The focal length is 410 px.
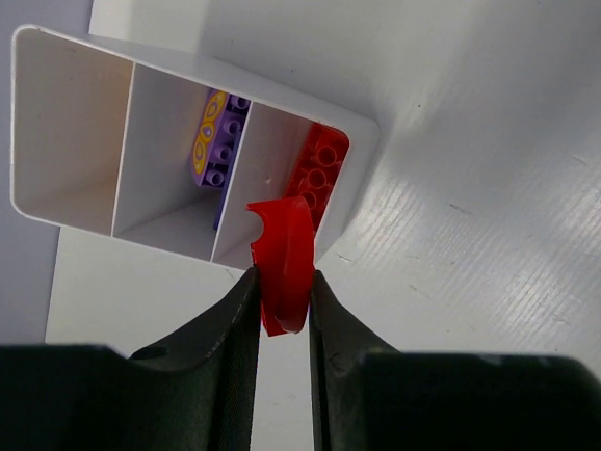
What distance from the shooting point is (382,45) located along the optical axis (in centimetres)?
24.6

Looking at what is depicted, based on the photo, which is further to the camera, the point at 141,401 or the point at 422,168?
the point at 422,168

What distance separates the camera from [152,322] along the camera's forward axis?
1.306 ft

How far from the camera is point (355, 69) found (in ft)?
0.84

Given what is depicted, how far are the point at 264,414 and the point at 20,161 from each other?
0.618ft

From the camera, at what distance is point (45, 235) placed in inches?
15.98

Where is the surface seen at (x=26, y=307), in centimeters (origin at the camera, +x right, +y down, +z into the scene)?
(-29.3, 8.7, 43.2)

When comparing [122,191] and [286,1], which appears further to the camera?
[286,1]

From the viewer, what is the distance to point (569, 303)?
0.808 feet

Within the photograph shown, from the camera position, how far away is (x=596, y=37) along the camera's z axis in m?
0.20

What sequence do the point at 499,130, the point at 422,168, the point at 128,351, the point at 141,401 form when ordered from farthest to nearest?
the point at 128,351, the point at 422,168, the point at 499,130, the point at 141,401

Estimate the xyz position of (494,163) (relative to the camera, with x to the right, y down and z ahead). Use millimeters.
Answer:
(115, -37, 240)

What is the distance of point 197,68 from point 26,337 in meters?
0.41

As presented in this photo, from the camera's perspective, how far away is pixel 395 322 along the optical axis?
0.30 metres

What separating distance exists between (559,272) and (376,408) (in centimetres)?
26.1

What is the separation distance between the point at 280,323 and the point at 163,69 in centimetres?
12.6

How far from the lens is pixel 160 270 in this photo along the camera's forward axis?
0.37 m

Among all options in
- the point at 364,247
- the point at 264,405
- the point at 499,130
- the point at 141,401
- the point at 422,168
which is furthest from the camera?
the point at 364,247

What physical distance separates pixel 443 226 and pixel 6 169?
359mm

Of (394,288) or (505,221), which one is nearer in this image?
(505,221)

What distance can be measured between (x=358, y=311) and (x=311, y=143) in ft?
0.43

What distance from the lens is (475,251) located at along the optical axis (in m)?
0.26

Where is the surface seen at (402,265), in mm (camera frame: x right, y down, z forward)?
(71, 28, 281)
